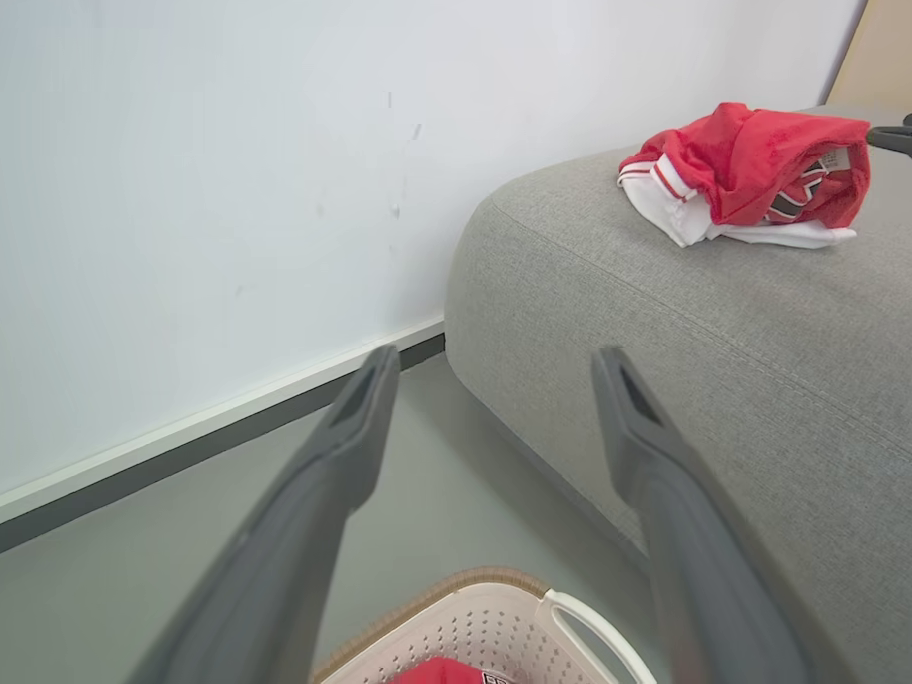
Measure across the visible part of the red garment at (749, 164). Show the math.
Physical size ≈ 18.9 cm
Edges: (632, 156), (869, 173)
Size in the image = √((869 − 632)² + (173 − 156)²) = 238 px
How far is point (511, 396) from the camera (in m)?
0.504
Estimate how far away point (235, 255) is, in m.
0.489
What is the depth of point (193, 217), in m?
0.445
